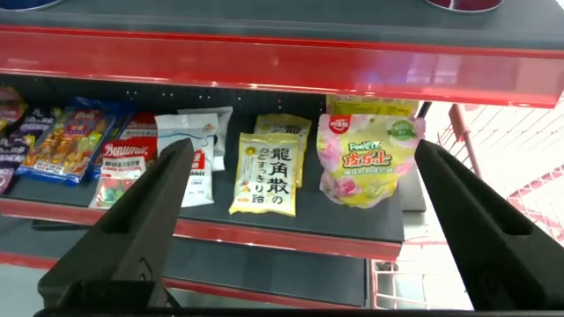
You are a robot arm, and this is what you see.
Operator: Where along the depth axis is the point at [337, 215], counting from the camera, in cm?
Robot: 59 centimetres
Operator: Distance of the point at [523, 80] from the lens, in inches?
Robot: 8 inches
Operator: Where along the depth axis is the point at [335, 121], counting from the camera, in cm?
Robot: 47 centimetres
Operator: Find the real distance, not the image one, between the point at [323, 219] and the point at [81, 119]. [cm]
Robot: 62 centimetres
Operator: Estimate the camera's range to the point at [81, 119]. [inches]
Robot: 28 inches
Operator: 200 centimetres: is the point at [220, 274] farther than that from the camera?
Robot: no
